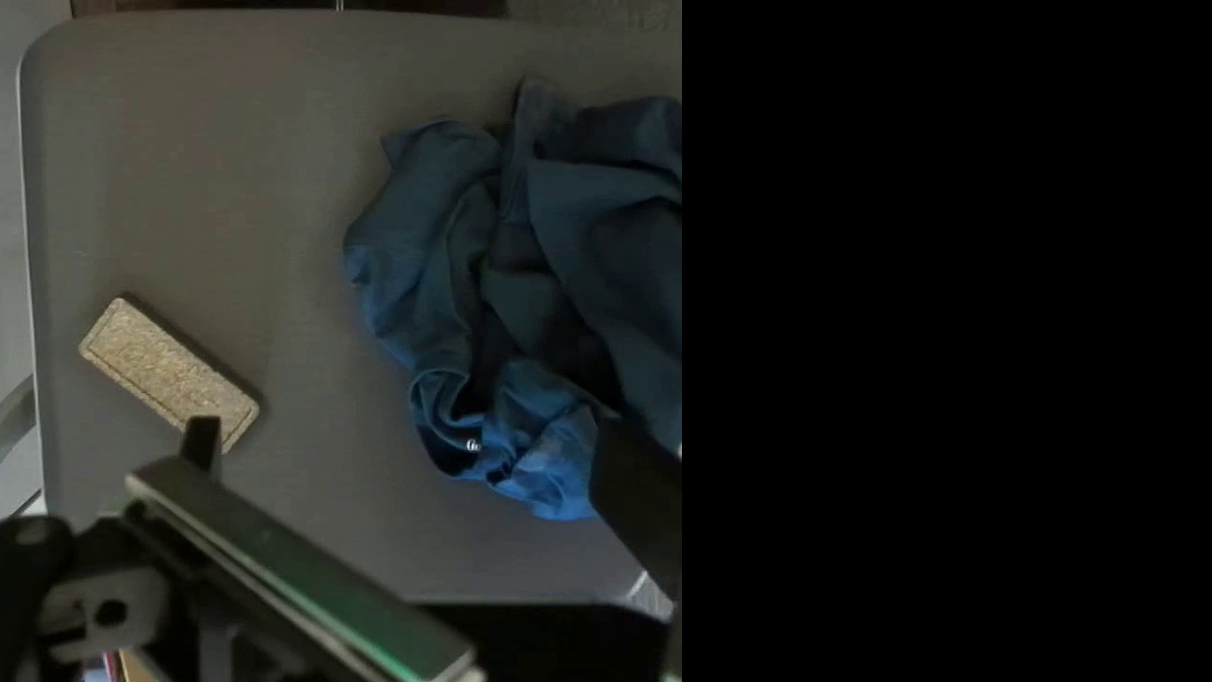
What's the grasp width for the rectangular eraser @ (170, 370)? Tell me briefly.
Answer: About 5.5 centimeters.
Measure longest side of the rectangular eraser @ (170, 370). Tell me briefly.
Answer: 13.0 centimeters.
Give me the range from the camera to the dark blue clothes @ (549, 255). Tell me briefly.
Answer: Maybe 41.7 centimeters.
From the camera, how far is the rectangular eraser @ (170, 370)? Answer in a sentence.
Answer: Its depth is about 48.8 centimeters.
